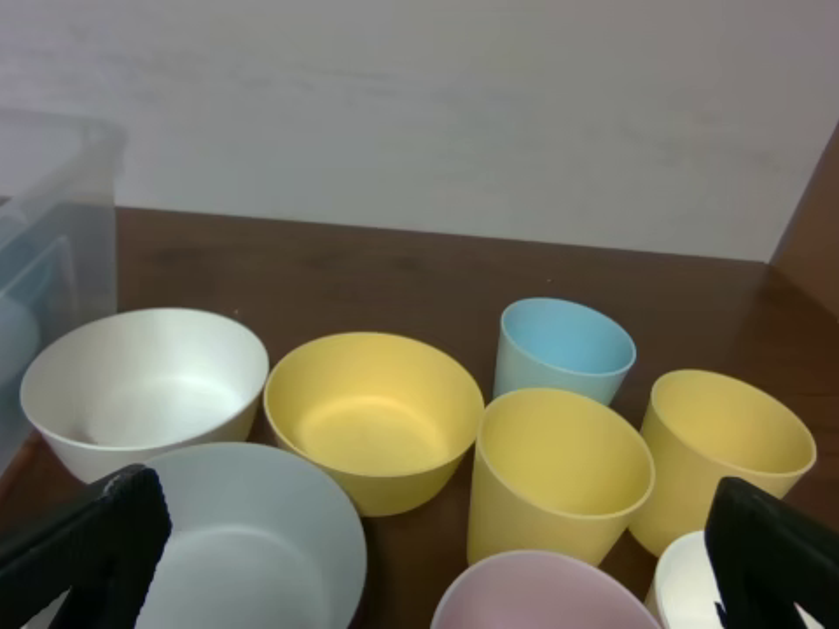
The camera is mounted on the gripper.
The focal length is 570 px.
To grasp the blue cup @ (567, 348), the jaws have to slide right.
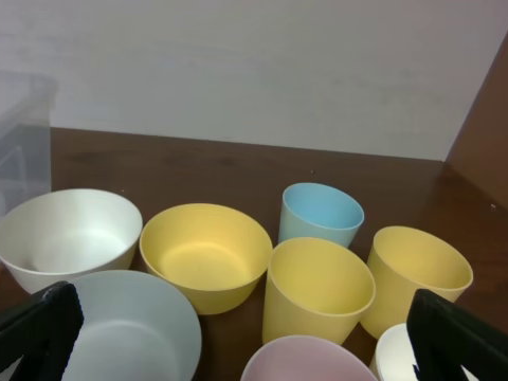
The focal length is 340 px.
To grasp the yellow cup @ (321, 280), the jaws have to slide right.
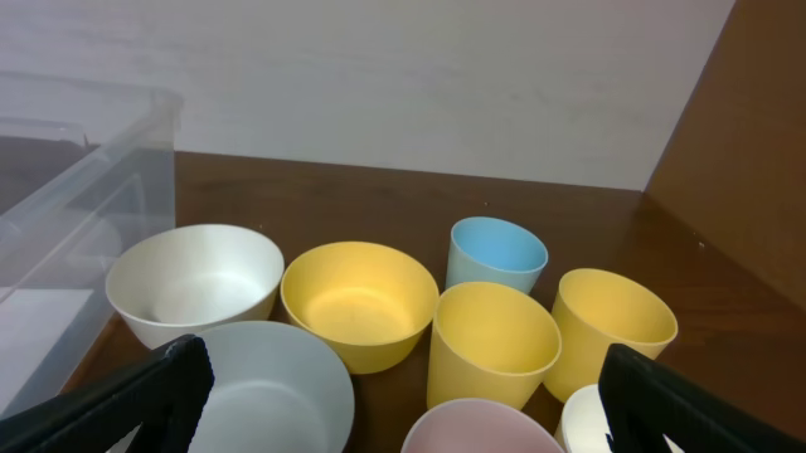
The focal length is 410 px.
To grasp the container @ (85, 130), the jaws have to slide left.
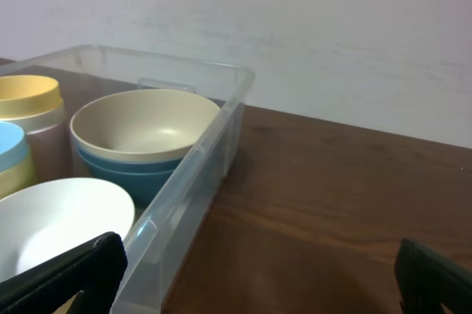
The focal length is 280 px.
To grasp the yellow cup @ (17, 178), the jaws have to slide left.
